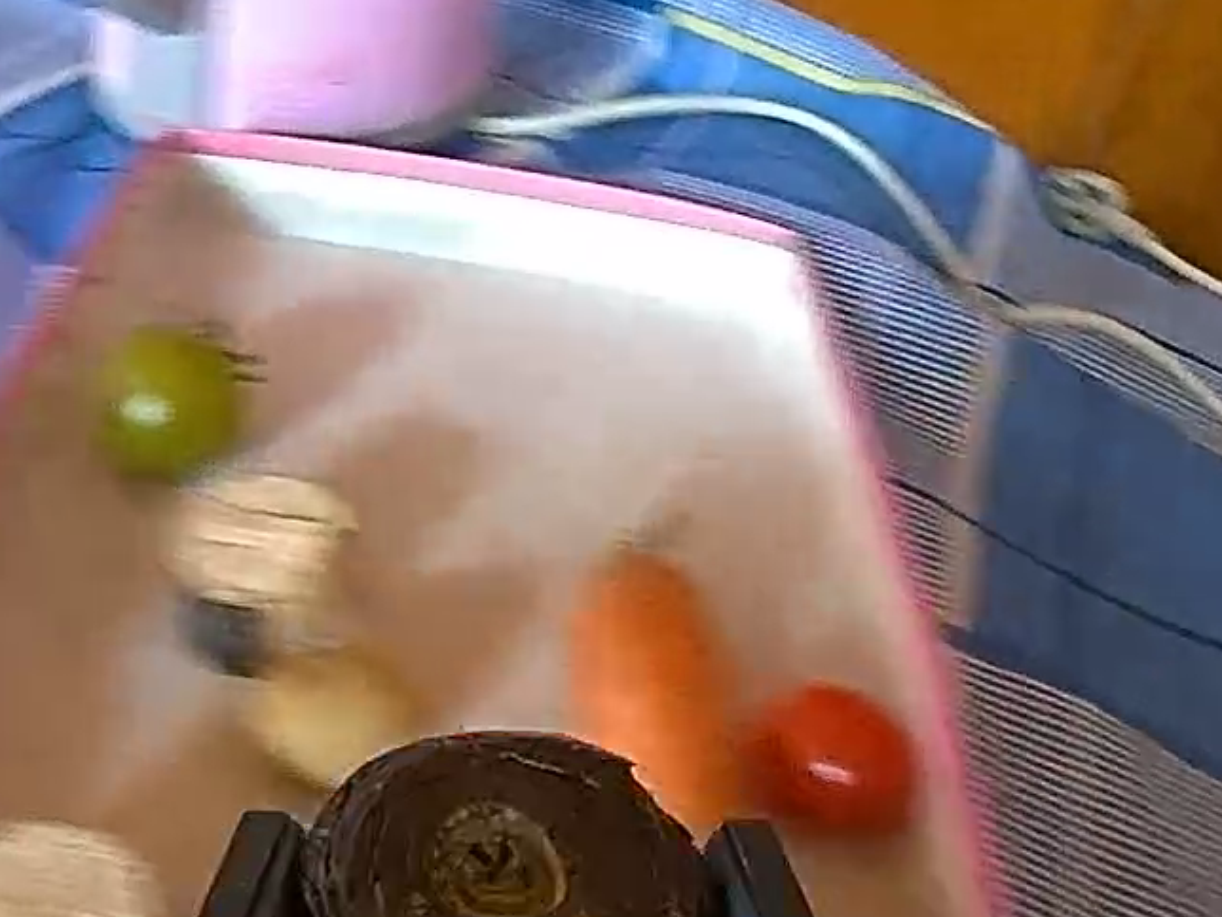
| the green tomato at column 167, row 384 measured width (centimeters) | 3.1 |
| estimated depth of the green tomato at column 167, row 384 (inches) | 9.1 |
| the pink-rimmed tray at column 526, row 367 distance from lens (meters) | 0.298 |
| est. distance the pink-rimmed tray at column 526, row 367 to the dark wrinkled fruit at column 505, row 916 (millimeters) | 211 |
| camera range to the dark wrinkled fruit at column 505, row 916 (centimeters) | 10.1 |
